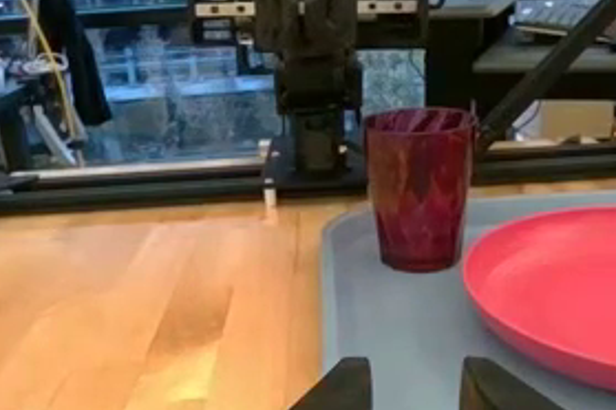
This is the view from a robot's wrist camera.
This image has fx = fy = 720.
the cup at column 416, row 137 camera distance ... 517 mm.
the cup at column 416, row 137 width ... 74 mm.
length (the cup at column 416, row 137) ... 133 mm.
